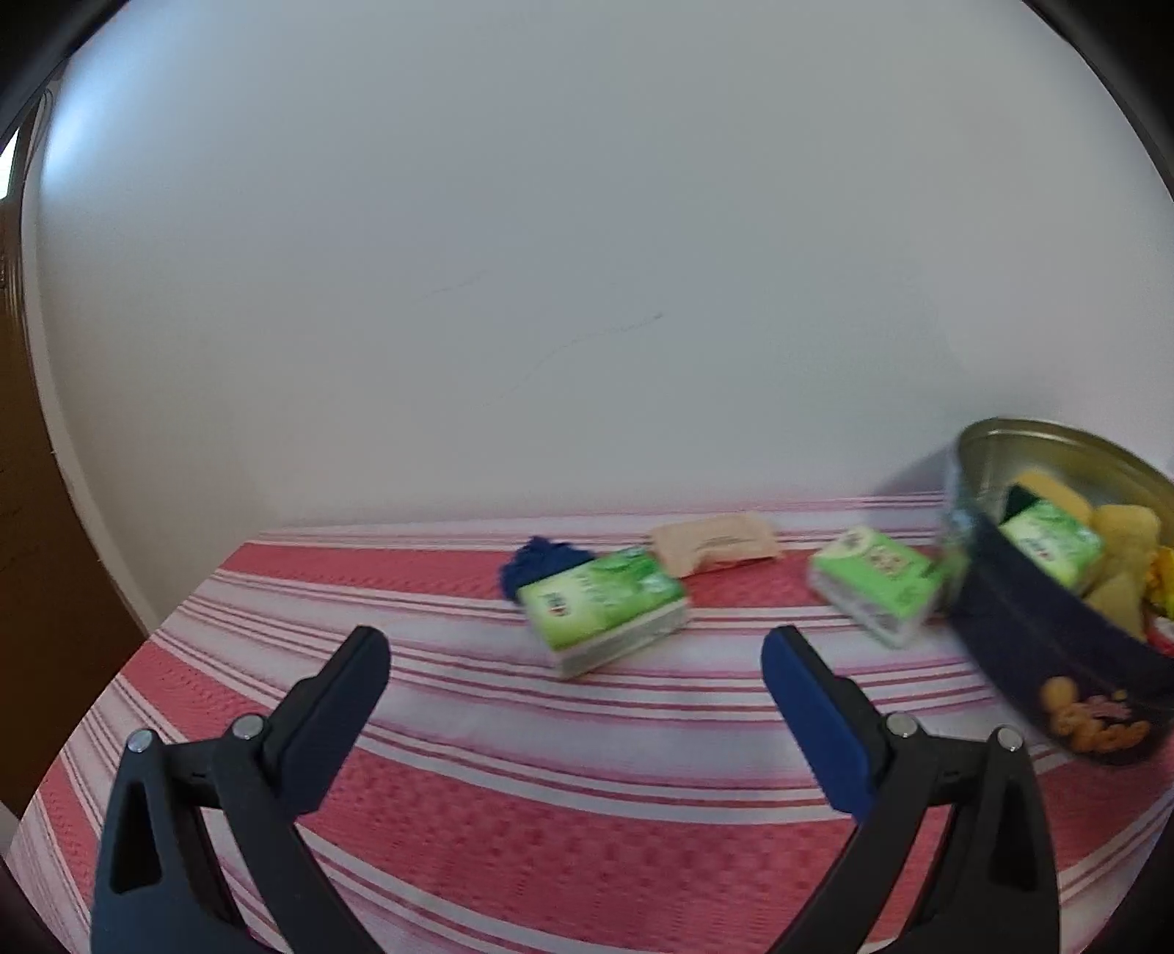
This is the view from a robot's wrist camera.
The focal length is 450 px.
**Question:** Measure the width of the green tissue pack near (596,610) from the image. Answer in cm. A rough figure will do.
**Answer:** The green tissue pack near (596,610) has a width of 8 cm.

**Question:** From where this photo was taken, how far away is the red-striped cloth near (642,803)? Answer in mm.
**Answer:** In camera coordinates, the red-striped cloth near (642,803) has a depth of 163 mm.

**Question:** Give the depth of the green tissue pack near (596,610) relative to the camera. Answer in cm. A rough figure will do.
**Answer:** The green tissue pack near (596,610) sits 24 cm from the camera.

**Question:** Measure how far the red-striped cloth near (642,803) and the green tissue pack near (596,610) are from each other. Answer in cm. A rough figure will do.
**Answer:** Taking depth into account, the red-striped cloth near (642,803) and the green tissue pack near (596,610) are 10 cm apart.

